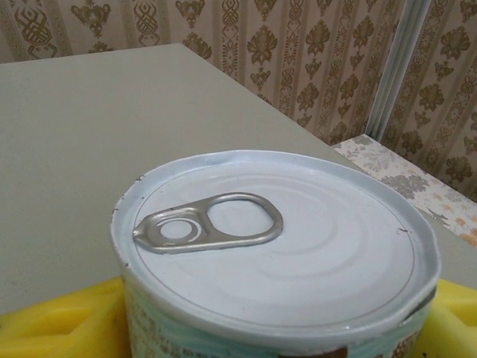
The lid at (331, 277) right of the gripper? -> yes
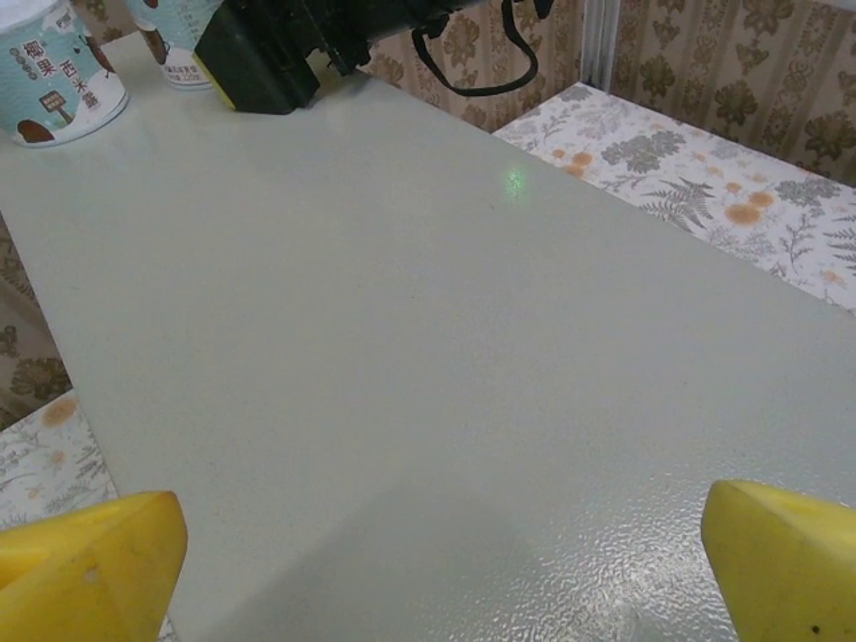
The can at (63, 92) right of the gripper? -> no
